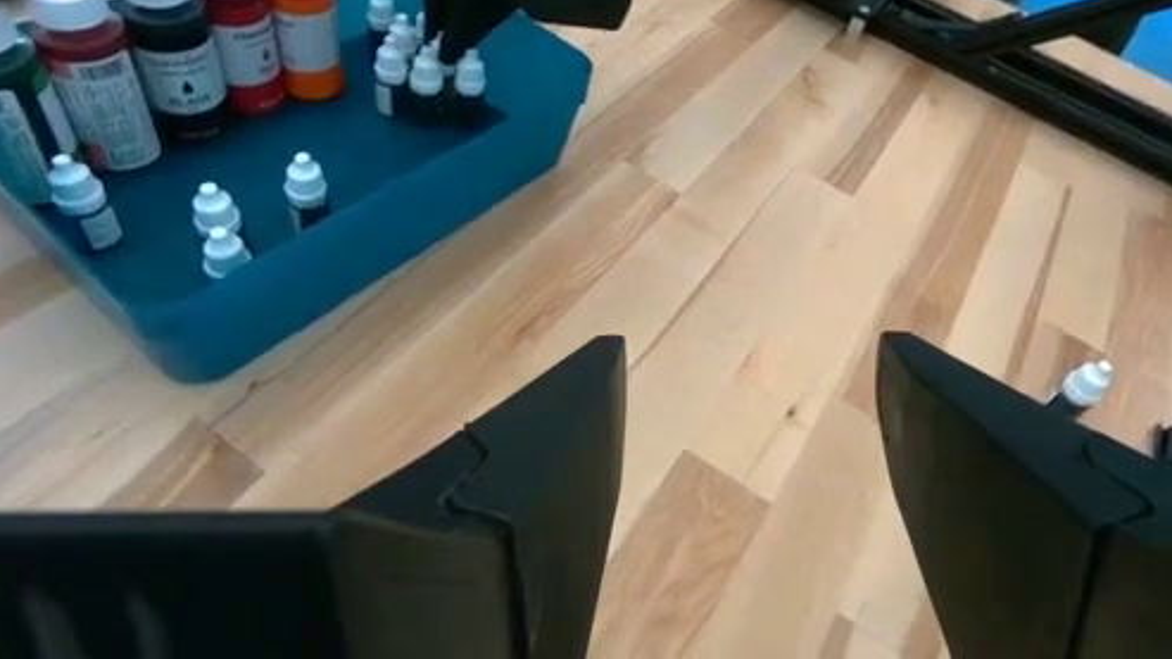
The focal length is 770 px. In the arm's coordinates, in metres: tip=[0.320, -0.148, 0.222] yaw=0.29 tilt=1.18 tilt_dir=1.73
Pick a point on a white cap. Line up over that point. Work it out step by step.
White cap: at (67, 3)
Where the gripper would land: below the picture
Offset right in the picture ≈ -0.241 m
Offset up in the picture ≈ 0.235 m
Picture right, in the arm's axes = (cos(yaw), sin(yaw)) = (cos(0.29), sin(0.29)) = (0.958, 0.286)
Picture up, in the arm's axes = (-sin(yaw), cos(yaw)) = (-0.286, 0.958)
Move = offset right × picture right + offset up × picture up = -0.241 × (0.958, 0.286) + 0.235 × (-0.286, 0.958) = (-0.298, 0.156) m
Goal = tip + move = (0.320, -0.148) + (-0.298, 0.156) = (0.022, 0.008) m
Length of the move = √((-0.298)² + 0.156²) = 0.336 m
Already lined up (within 0.02 m)? 0.336 ≥ 0.02, so no
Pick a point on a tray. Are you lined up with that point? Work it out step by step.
Tray: at (421, 179)
Where the gripper would land: below the picture
Offset right in the picture ≈ -0.086 m
Offset up in the picture ≈ 0.211 m
Picture right, in the arm's axes = (cos(yaw), sin(yaw)) = (cos(0.29), sin(0.29)) = (0.958, 0.286)
Picture up, in the arm's axes = (-sin(yaw), cos(yaw)) = (-0.286, 0.958)
Move = offset right × picture right + offset up × picture up = -0.086 × (0.958, 0.286) + 0.211 × (-0.286, 0.958) = (-0.143, 0.178) m
Goal = tip + move = (0.320, -0.148) + (-0.143, 0.178) = (0.177, 0.030) m
Length of the move = √((-0.143)² + 0.178²) = 0.228 m
Lined up (within 0.02 m)? 0.228 ≥ 0.02, so no
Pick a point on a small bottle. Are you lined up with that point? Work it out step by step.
Small bottle: at (77, 193)
Where the gripper would land: below the picture
Offset right in the picture ≈ -0.224 m
Offset up in the picture ≈ 0.185 m
Picture right, in the arm's axes = (cos(yaw), sin(yaw)) = (cos(0.29), sin(0.29)) = (0.958, 0.286)
Picture up, in the arm's axes = (-sin(yaw), cos(yaw)) = (-0.286, 0.958)
Move = offset right × picture right + offset up × picture up = -0.224 × (0.958, 0.286) + 0.185 × (-0.286, 0.958) = (-0.268, 0.113) m
Goal = tip + move = (0.320, -0.148) + (-0.268, 0.113) = (0.052, -0.035) m
Length of the move = √((-0.268)² + 0.113²) = 0.291 m
Lined up (within 0.02 m)? 0.291 ≥ 0.02, so no
